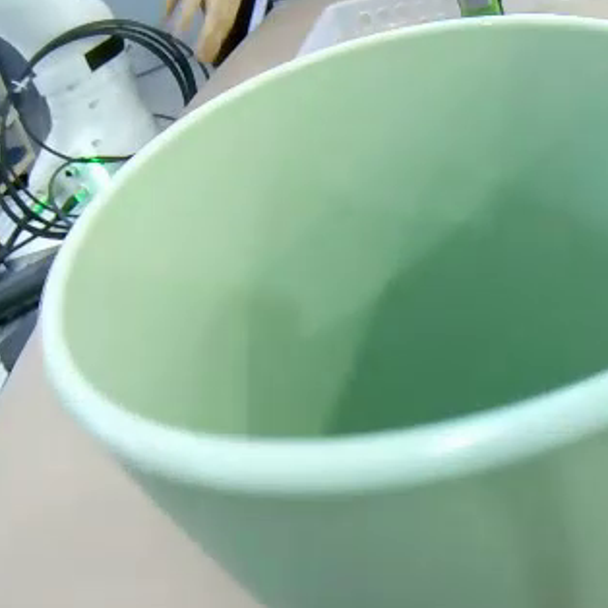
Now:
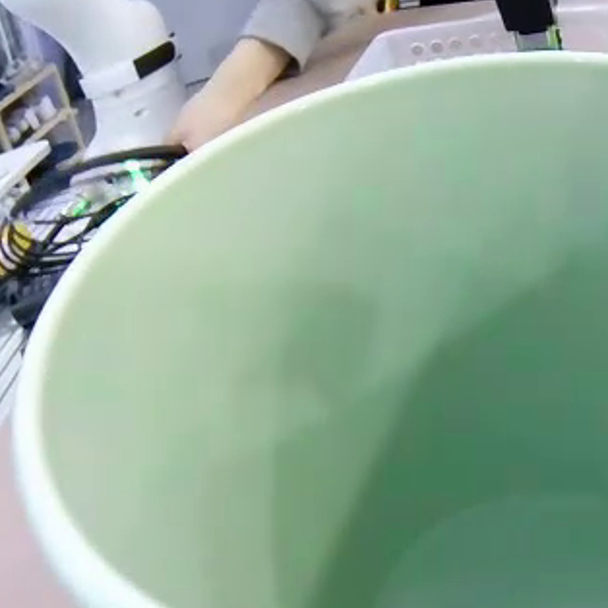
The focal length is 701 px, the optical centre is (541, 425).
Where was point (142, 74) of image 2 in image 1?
[93, 67]
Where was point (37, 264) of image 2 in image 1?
[4, 262]
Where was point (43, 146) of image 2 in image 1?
out of view
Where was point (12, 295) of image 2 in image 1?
out of view
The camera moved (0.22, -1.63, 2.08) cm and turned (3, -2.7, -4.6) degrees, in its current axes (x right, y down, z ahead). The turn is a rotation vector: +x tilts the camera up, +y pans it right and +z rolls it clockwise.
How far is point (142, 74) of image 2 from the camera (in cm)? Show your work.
Match in image 1: (93, 67)
Lens distortion: too large to triangulate
Depth by eye: about 58.3 cm
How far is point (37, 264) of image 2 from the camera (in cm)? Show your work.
Match in image 1: (4, 262)
Lens distortion: too large to triangulate
Depth by eye: about 61.6 cm
